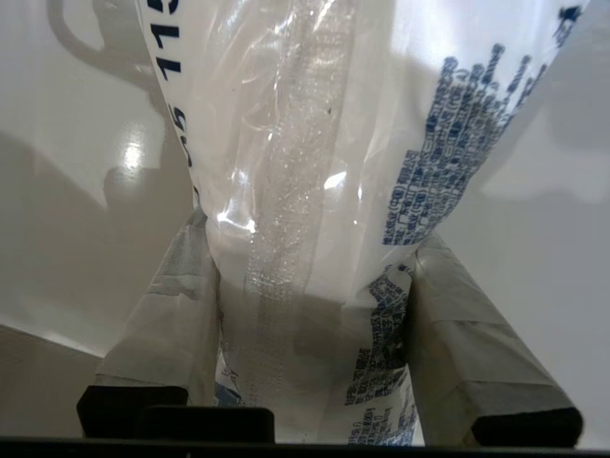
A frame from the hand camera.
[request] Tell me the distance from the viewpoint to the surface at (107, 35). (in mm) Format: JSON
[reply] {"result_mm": 152}
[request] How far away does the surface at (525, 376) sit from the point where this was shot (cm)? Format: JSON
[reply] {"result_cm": 8.3}
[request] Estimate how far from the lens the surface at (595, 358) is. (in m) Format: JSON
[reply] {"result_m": 0.207}
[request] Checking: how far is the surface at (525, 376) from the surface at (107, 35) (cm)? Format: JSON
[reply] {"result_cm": 17.2}
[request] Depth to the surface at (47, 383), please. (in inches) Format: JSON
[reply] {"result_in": 8.0}
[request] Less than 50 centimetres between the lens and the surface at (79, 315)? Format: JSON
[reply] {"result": true}
